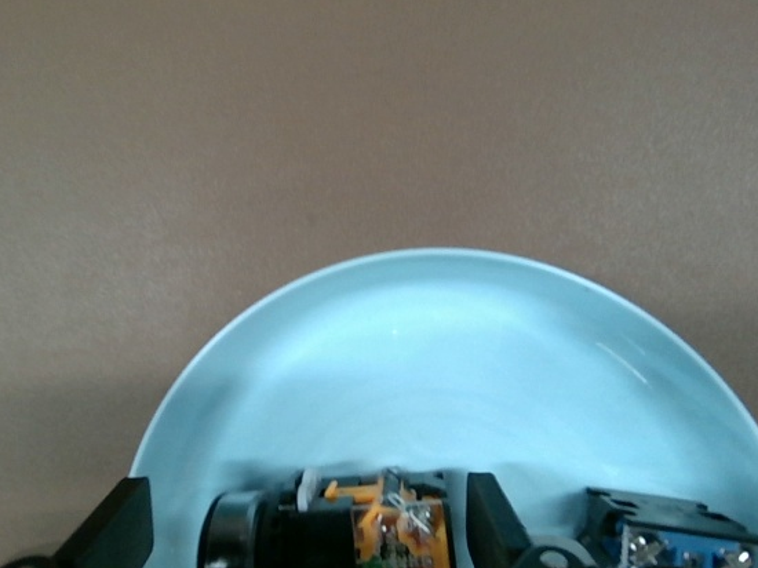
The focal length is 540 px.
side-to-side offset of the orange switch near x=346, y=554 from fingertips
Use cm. Close to 1.1 centimetres right.
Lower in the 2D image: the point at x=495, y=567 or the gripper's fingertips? In the 2D image, the point at x=495, y=567 appears lower than the gripper's fingertips.
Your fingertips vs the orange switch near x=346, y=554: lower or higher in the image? The fingertips are higher in the image.
